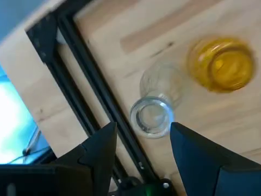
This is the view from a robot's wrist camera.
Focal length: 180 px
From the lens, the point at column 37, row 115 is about 354 mm away.
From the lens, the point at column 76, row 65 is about 297 mm away.
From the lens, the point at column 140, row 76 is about 276 mm away.
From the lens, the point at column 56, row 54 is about 294 mm away.
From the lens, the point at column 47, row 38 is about 279 mm away.
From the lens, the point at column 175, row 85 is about 266 mm away.
